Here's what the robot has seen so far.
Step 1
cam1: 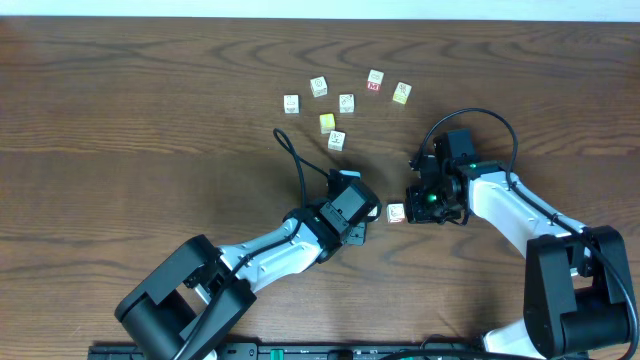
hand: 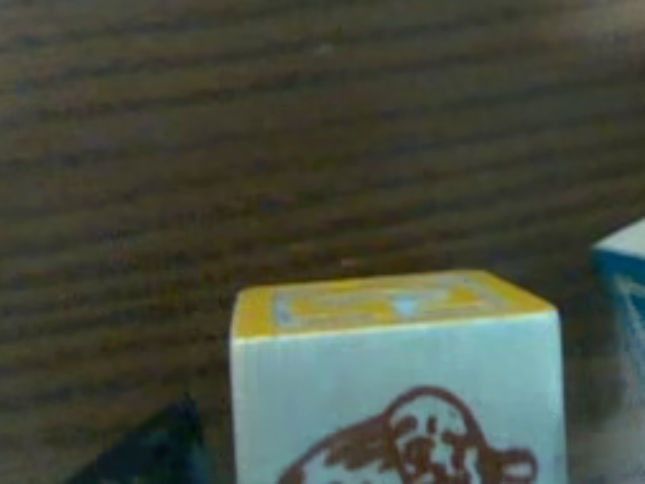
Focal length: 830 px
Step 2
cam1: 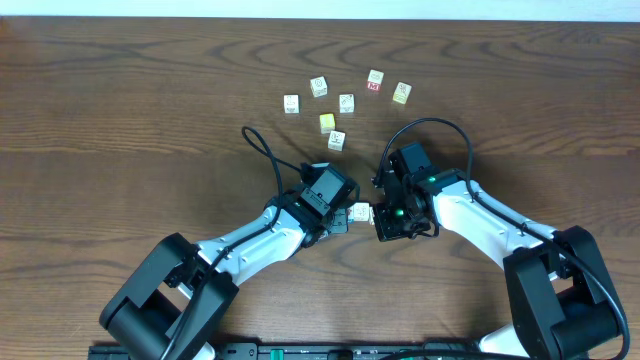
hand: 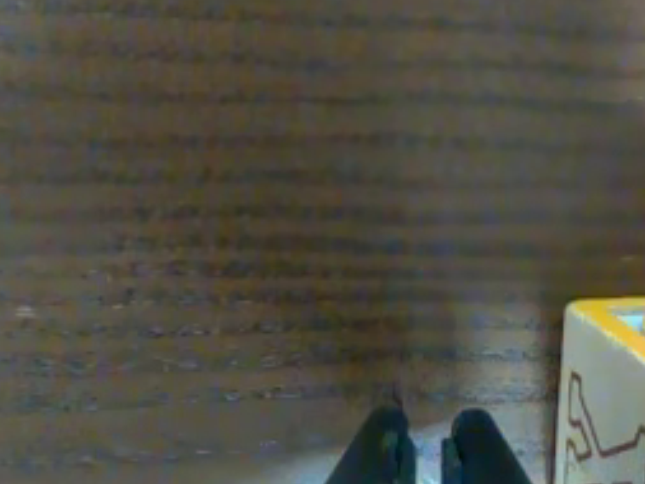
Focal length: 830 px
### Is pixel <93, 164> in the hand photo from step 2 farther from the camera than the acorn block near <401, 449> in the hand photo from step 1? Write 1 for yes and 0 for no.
1

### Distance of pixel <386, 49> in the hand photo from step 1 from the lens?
4.0 in

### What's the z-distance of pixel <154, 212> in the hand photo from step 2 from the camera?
3.8 in

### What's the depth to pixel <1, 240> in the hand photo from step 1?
4.0 in

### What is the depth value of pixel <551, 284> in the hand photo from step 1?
4.2 in

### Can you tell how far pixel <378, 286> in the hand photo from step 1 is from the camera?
3.8 in

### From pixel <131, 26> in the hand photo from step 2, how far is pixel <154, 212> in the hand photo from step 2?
0.8 in

